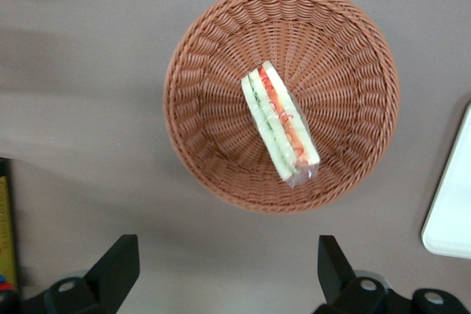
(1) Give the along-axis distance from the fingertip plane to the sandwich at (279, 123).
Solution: Roughly 19.6 cm.
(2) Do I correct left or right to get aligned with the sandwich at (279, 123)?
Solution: The answer is right.
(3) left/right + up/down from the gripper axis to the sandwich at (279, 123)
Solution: Move 4.3 cm right and 4.2 cm up.
